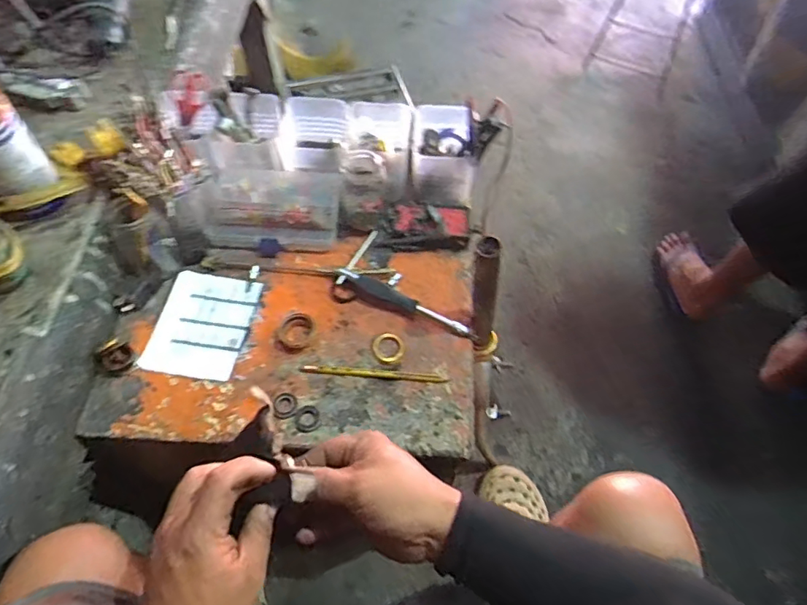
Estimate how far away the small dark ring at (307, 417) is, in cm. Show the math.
Opposite edges: (307, 405), (307, 433)
Actual size across the line of sight ≈ 3.1 cm
Apparent size = 433 - 405 = 28 px
Focal length ≈ 530 px
Distance from the camera = focal length × actual size / apparent size = 530 × 3.1 / 28 = 58.7 cm
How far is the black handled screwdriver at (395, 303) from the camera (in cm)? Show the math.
Opposite edges: (334, 272), (472, 335)
Actual size across the line of sight ≈ 19.1 cm
Apparent size = √((472 - 334)² + (335 - 272)²) = 152 px
Distance from the camera = focal length × actual size / apparent size = 530 × 19.1 / 152 = 66.6 cm
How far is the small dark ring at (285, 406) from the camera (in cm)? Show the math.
Opposite edges: (285, 392), (285, 419)
Actual size across the line of sight ≈ 3.0 cm
Apparent size = 419 - 392 = 27 px
Distance from the camera = focal length × actual size / apparent size = 530 × 3.0 / 27 = 58.9 cm
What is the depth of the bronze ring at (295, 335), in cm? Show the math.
Opposite edges: (295, 312), (295, 353)
Actual size across the line of sight ≈ 4.9 cm
Apparent size = 353 - 312 = 41 px
Distance from the camera = focal length × actual size / apparent size = 530 × 4.9 / 41 = 63.3 cm
